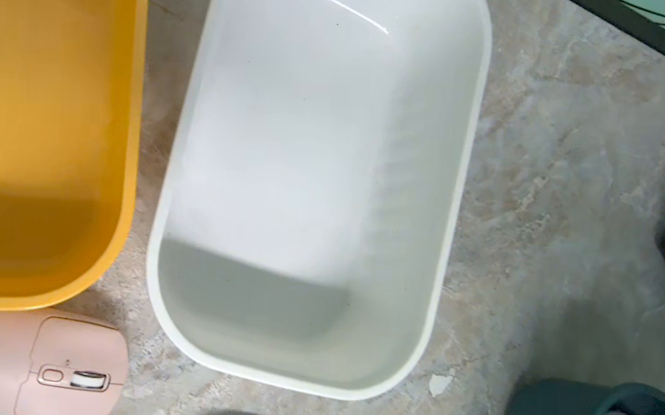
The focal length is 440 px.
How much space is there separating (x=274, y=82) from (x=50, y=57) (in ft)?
0.45

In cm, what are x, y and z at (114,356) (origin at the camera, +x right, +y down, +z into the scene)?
(-11.7, 7.6, 21.1)

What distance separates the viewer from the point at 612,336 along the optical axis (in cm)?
42.5

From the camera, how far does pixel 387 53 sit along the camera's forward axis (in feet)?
1.10

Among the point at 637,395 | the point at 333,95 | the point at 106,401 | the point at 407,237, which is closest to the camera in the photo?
the point at 106,401

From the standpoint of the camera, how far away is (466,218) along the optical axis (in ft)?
1.19

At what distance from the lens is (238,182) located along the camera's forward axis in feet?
0.91

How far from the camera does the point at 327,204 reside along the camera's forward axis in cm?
30.6

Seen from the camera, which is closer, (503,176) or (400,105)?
(400,105)

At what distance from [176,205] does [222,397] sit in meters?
0.12

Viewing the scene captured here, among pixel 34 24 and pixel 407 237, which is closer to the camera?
pixel 34 24

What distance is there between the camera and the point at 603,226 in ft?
1.41

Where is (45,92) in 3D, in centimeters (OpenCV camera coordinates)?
(-16.0, -6.2, 22.1)

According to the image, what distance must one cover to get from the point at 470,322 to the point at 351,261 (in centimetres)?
10.9

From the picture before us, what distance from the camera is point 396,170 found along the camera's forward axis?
318 mm

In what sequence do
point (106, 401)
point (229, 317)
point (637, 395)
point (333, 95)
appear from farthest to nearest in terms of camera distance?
point (637, 395), point (333, 95), point (229, 317), point (106, 401)

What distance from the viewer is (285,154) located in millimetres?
294

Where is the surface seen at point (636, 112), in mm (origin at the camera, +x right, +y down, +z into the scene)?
(243, -71, 456)

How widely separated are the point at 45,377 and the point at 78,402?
0.02 m

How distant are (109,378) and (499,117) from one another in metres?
0.33

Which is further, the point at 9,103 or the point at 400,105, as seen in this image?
the point at 400,105

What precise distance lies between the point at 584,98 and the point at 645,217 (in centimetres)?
11.2

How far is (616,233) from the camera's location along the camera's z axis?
43.5cm
